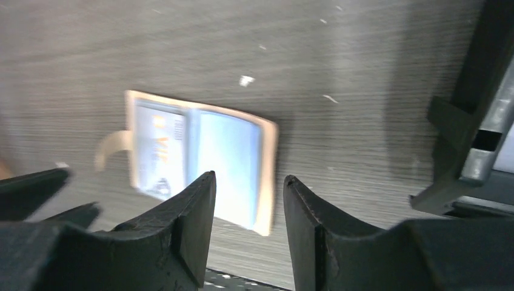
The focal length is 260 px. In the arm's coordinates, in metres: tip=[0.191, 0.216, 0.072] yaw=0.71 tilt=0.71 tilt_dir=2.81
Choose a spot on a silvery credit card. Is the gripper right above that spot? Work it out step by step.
Silvery credit card: at (159, 133)
Where the gripper would land: (283, 151)
Offset right in the image: about -0.119 m
Offset up in the image: about 0.006 m
Image right, in the arm's axes = (cos(yaw), sin(yaw)) = (cos(0.71), sin(0.71)) = (0.758, 0.652)
Image up, in the arm's axes = (-sin(yaw), cos(yaw)) = (-0.652, 0.758)
Move = offset right * image right + offset up * image up = -0.119 * (0.758, 0.652) + 0.006 * (-0.652, 0.758) = (-0.094, -0.073) m
Target = tip + move = (0.191, 0.216) + (-0.094, -0.073) = (0.097, 0.143) m
Length of the move = sqrt((-0.094)^2 + (-0.073)^2) = 0.119 m
Lined up (within 0.02 m)? 0.119 >= 0.02, so no
